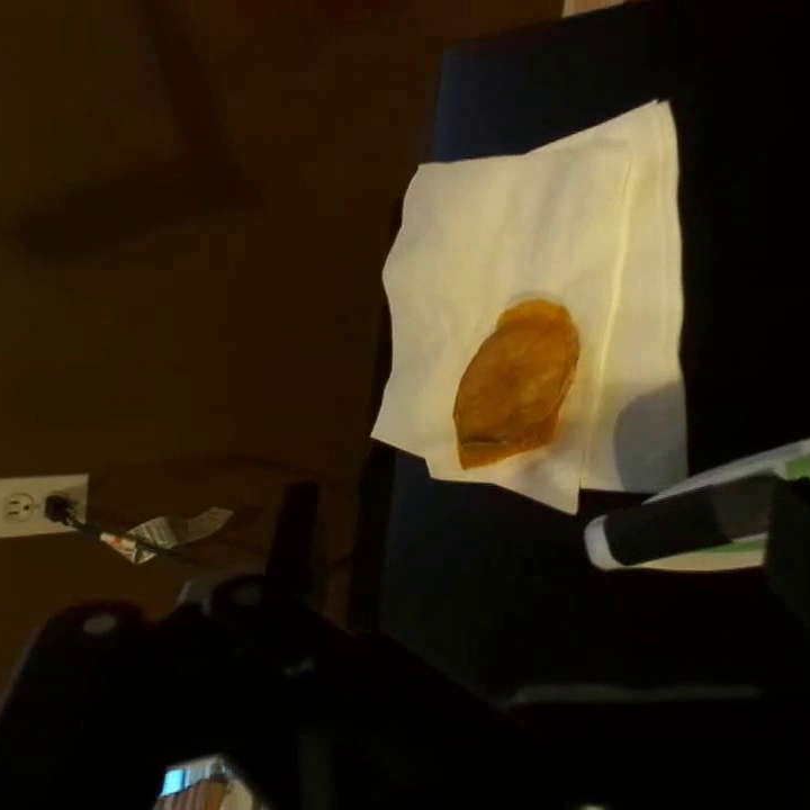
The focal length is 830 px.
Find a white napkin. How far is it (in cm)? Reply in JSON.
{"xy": [527, 226], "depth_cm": 41.5}
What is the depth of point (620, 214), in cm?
37.1
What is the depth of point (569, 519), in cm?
40.3
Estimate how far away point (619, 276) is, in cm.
37.5
